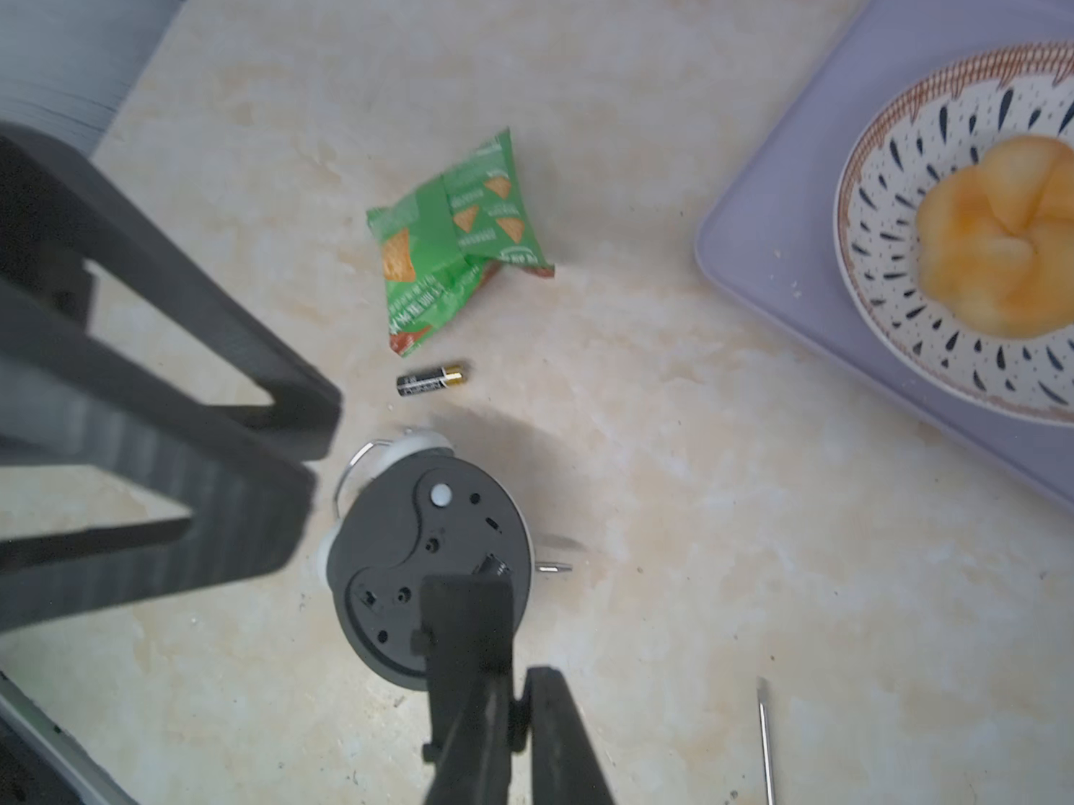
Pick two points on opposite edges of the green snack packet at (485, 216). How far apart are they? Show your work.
Physical size: about 4.5 cm
Edges: (456, 226), (523, 204)
Size in pixels = sqrt((523 - 456)^2 + (226 - 204)^2) = 71 px
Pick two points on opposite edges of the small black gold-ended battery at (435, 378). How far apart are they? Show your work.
Physical size: about 4.9 cm
Edges: (396, 386), (464, 373)
Size in pixels = sqrt((464 - 396)^2 + (386 - 373)^2) = 69 px
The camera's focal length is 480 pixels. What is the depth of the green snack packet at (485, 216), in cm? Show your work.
Depth = focal length * physical size / size in pixels = 480 * 4.5 / 71 = 30.4 cm
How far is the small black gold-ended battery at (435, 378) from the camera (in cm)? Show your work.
Depth = focal length * physical size / size in pixels = 480 * 4.9 / 69 = 34.1 cm
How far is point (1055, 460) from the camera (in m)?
0.250
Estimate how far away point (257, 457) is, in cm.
7.0
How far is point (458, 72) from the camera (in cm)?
39.8
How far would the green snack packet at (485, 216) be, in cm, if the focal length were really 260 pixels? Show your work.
Depth = focal length * physical size / size in pixels = 260 * 4.5 / 71 = 16.5 cm
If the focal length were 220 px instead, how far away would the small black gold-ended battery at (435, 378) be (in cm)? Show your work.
Depth = focal length * physical size / size in pixels = 220 * 4.9 / 69 = 15.6 cm
